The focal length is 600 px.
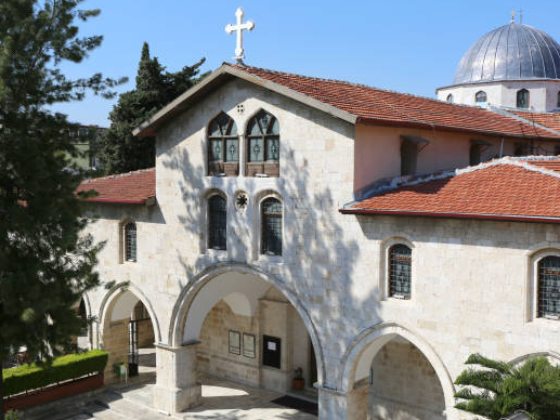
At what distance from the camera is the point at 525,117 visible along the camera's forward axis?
2395cm

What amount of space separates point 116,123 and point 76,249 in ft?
66.6

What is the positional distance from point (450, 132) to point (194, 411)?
11089mm

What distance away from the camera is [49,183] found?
12.3m

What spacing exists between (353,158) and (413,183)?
1.67 meters

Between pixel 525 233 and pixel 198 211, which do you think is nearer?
pixel 525 233

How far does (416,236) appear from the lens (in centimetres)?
1291

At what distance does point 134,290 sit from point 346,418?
8195 millimetres

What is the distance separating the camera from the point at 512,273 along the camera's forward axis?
38.3 feet

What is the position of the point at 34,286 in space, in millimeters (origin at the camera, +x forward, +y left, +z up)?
(11377, 4663, -1448)

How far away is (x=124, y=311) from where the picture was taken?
20.7 metres

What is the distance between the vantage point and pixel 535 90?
94.5ft

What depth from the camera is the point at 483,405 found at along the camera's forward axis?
903 cm

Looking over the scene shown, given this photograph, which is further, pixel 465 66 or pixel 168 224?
pixel 465 66

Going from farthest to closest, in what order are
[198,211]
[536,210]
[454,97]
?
[454,97], [198,211], [536,210]

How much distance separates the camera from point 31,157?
1187 cm

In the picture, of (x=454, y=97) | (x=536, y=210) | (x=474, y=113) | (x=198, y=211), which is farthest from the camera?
(x=454, y=97)

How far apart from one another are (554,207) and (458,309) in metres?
2.78

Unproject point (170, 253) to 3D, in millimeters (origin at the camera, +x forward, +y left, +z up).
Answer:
(17872, 3251, -1303)

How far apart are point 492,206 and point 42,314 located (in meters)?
9.10

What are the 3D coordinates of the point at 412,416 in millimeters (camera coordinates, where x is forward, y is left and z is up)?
(16382, -3572, -5579)

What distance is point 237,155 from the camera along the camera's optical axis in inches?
635

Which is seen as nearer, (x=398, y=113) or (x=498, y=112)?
(x=398, y=113)
